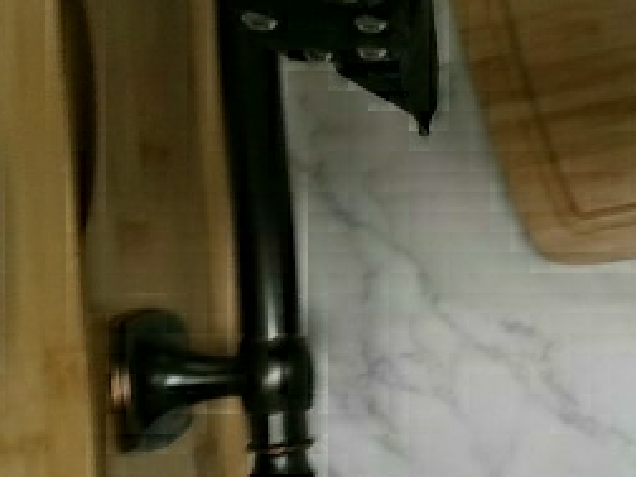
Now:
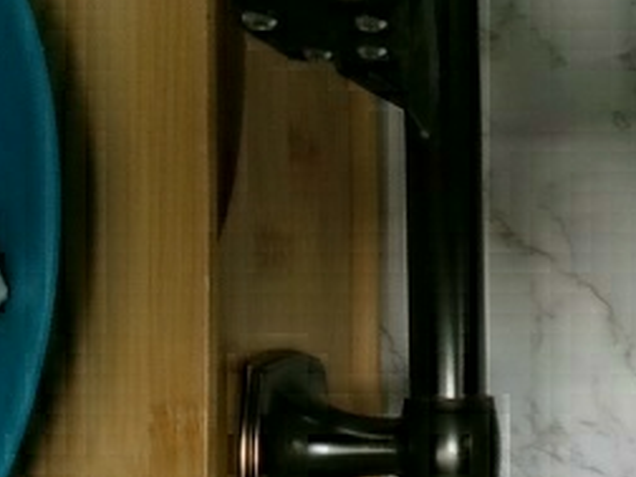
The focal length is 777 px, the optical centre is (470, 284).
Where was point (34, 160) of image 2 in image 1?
out of view
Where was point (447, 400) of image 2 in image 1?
[270, 340]
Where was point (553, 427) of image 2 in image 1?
[381, 360]
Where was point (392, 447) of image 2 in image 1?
[233, 376]
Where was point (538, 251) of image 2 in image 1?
[362, 224]
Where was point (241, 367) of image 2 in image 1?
[109, 323]
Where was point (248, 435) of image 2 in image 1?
[120, 372]
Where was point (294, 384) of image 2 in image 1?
[154, 335]
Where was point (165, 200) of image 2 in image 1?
[43, 206]
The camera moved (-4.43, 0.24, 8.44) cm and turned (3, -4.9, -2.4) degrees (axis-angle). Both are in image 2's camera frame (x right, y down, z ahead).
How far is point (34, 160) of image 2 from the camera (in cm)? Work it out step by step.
Match in image 1: out of view, so can't triangulate
Depth ≈ 16.0 cm
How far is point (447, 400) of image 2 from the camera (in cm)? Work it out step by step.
Match in image 1: (270, 340)
Lens distortion: small
Corrected for the turn = (270, 340) rotated by (-3, 4.9, 2.4) degrees = (336, 373)
Shift in x = 336 - 447 = -111 px
Pixels from centre = 336 - 470 = -134 px
Depth = (focal length × move right - pixels from centre × move ahead) / shift = (777 × (-4.43) - (-134) × 8.44) / (-111) = (-3442.11 - (-1130.96)) / (-111) = -2311.15 / (-111) = 20.8 cm
